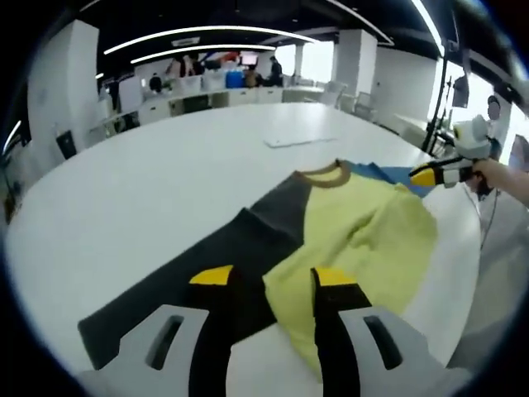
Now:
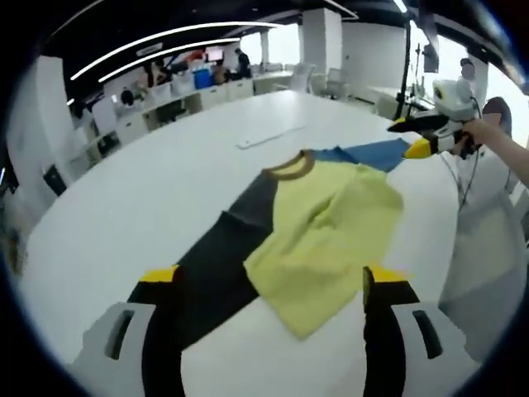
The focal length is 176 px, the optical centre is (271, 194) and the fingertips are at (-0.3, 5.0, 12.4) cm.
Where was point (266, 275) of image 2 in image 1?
[292, 294]
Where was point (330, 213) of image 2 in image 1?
[370, 231]
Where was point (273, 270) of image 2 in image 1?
[301, 290]
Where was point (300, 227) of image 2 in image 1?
[338, 241]
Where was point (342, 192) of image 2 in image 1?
[384, 210]
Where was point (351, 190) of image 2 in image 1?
[392, 210]
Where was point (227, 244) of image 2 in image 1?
[244, 249]
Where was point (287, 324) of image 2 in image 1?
[305, 360]
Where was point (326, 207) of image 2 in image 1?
[366, 223]
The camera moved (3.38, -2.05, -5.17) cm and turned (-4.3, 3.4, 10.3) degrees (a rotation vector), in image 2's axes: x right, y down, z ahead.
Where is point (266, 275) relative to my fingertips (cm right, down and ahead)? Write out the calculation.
In image 1: (292, 294)
Lens distortion: too large to triangulate
Depth by eye ≈ 20.7 cm
Right of the camera ≈ -0.7 cm
Down from the camera ≈ 10.3 cm
Offset = (right, down, depth) - fingertips = (-0.7, 10.3, 20.7) - (-0.3, 5.0, 12.4) = (-0.4, 5.3, 8.3) cm
Would closing now pinch that exact spot? no
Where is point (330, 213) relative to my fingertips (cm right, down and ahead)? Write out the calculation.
In image 1: (370, 231)
Lens distortion: too large to triangulate
Depth by eye ≈ 27.0 cm
Right of the camera ≈ 9.4 cm
Down from the camera ≈ 3.1 cm
Offset = (right, down, depth) - fingertips = (9.4, 3.1, 27.0) - (-0.3, 5.0, 12.4) = (9.7, -1.9, 14.6) cm
Would closing now pinch that exact spot? no
